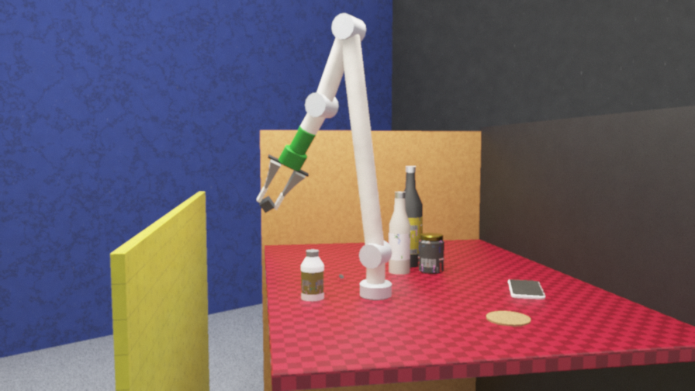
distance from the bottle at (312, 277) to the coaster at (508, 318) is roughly 0.44 m
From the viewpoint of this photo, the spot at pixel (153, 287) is 0.97 m away.
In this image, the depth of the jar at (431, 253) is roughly 1.49 m.
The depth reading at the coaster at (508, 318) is 1.10 m.
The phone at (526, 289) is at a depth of 1.31 m.
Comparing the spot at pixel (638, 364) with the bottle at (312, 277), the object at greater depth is the bottle at (312, 277).
